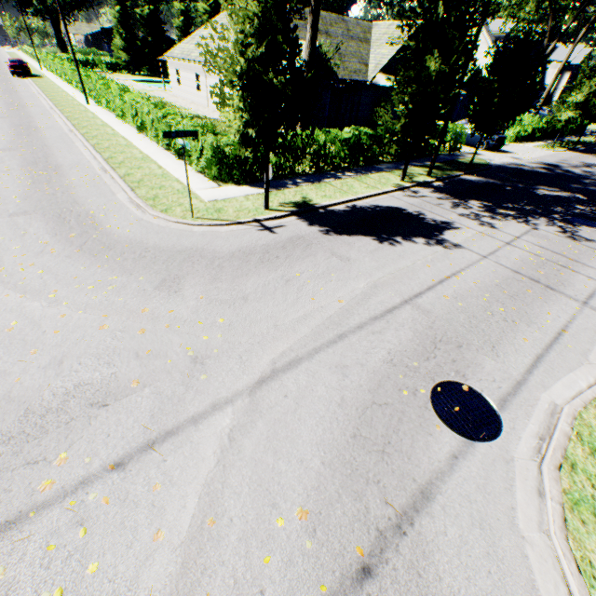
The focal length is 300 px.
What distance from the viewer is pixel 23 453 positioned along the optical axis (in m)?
3.91

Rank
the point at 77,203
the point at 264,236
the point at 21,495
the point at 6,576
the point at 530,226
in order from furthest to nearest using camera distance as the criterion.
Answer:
the point at 530,226 → the point at 77,203 → the point at 264,236 → the point at 21,495 → the point at 6,576

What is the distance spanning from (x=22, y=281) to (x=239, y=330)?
16.5 ft

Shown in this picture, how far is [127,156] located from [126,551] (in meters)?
15.6

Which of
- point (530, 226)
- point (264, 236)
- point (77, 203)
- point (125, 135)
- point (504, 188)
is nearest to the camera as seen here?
point (264, 236)

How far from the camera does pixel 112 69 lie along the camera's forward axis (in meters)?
49.6

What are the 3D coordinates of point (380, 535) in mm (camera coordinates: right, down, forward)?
(980, 2830, 3545)

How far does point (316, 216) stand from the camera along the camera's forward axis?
1082 centimetres

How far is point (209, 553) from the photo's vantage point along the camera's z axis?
3285 mm

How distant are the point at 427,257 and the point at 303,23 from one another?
2546cm

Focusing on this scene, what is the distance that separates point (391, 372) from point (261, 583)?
3542 mm

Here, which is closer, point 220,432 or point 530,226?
point 220,432

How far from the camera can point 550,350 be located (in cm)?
632

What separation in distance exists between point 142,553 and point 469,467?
429 centimetres

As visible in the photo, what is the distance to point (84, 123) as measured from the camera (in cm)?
1864

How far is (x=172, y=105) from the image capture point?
89.2 feet

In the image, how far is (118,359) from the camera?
518 centimetres

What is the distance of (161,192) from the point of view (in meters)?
11.0

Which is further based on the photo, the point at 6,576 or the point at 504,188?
the point at 504,188

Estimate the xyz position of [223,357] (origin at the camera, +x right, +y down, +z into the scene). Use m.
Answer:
(-1.36, 1.08, 5.42)

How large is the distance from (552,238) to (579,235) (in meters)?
1.58

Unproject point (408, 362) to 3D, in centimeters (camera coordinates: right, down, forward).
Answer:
(212, 124, 571)

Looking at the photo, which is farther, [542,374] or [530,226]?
[530,226]
